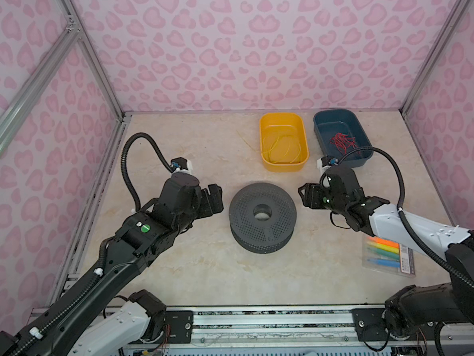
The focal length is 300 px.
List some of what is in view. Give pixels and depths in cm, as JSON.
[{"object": "yellow thin cable", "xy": [277, 160], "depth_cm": 101.0}, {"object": "dark grey cable spool", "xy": [253, 235], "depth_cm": 83.4}, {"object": "yellow plastic tray", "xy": [284, 143], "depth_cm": 108.6}, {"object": "teal plastic tray", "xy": [339, 134], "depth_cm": 109.1}, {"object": "aluminium base rail", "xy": [296, 323], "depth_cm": 76.4}, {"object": "red thin cable", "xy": [344, 143], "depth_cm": 110.0}]
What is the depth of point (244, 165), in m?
1.066
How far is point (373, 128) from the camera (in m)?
1.202
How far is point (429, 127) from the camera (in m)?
1.122
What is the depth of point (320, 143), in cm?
113.1
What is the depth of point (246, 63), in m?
1.094
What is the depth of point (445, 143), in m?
1.047
